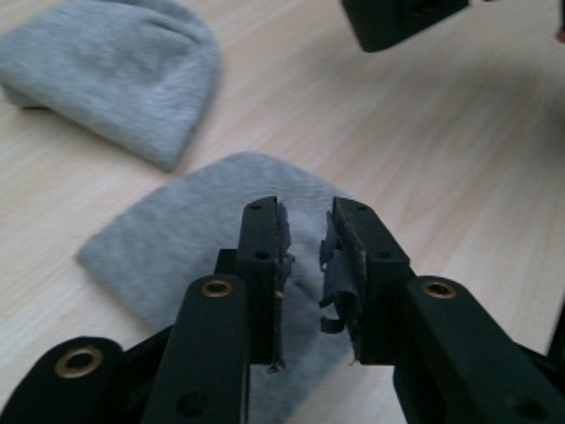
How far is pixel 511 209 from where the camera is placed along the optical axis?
0.172 m

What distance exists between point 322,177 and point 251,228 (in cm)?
8.9

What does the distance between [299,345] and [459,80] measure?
17.9 cm

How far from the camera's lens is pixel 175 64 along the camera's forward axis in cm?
16.6

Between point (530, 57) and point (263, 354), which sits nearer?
point (263, 354)

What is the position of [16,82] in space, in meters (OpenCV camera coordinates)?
(-0.098, -0.048, 0.137)

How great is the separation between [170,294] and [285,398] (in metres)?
0.048

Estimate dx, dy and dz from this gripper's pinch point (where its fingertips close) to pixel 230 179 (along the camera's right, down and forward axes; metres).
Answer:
(-0.026, -0.020, 0.031)

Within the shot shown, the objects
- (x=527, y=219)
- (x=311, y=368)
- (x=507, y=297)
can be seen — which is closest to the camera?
(x=311, y=368)

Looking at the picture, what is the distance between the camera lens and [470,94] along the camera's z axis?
0.694ft

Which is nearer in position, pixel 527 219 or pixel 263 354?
pixel 263 354

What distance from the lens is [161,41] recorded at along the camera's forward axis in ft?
0.525

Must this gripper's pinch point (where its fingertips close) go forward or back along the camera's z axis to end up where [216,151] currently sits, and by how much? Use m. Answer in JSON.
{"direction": "forward", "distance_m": 0.050}

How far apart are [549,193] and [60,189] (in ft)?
0.697

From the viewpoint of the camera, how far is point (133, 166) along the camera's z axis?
0.153 metres

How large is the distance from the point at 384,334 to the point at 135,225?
0.309 feet

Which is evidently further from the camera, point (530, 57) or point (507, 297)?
point (530, 57)

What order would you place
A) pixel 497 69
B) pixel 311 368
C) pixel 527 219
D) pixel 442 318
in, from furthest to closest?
pixel 497 69
pixel 527 219
pixel 311 368
pixel 442 318

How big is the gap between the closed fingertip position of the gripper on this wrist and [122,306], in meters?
0.064

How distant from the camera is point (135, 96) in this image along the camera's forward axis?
0.158 metres

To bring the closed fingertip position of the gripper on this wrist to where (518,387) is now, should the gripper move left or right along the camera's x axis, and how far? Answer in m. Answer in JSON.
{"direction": "right", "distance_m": 0.024}

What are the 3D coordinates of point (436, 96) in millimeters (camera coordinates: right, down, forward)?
(82, -62, 206)

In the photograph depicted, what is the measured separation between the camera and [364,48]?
150 mm

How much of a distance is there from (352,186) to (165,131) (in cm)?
8.0

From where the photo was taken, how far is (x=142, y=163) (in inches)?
6.11

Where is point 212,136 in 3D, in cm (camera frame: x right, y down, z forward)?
(-3.1, -3.3, 16.8)

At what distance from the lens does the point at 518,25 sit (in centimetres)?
25.9
